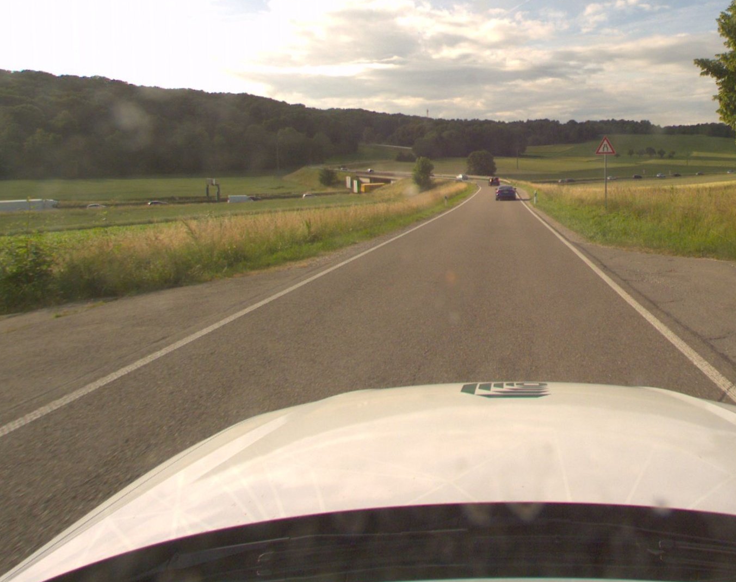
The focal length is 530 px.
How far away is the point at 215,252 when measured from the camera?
12.4m

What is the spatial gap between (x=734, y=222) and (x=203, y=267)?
36.2ft

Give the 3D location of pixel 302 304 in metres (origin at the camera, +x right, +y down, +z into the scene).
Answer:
(-0.80, 0.14, 7.69)

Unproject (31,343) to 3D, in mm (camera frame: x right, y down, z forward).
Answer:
(-3554, 466, 7121)

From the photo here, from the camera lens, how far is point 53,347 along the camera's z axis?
6673mm

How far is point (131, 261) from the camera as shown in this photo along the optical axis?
1148 centimetres

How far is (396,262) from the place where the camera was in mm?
11010

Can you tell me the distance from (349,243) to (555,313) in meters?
9.90

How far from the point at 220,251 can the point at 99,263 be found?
202 cm

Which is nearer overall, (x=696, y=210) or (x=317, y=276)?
(x=317, y=276)

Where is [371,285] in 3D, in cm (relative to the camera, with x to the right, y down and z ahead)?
(10, -11, 871)

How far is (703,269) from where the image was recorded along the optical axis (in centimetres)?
829

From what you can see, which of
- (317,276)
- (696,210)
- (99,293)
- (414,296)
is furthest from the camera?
(696,210)

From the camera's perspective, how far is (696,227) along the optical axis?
11.1 metres

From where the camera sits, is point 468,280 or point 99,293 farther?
point 99,293

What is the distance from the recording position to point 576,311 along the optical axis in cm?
601

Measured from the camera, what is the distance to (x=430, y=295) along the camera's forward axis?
7.40 meters

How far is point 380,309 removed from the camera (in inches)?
273

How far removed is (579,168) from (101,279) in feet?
54.2

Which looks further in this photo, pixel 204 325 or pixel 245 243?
pixel 245 243

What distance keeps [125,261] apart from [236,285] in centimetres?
295

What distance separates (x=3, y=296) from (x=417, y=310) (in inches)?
309

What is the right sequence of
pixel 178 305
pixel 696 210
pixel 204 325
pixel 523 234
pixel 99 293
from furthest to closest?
pixel 523 234 > pixel 696 210 > pixel 99 293 > pixel 178 305 > pixel 204 325
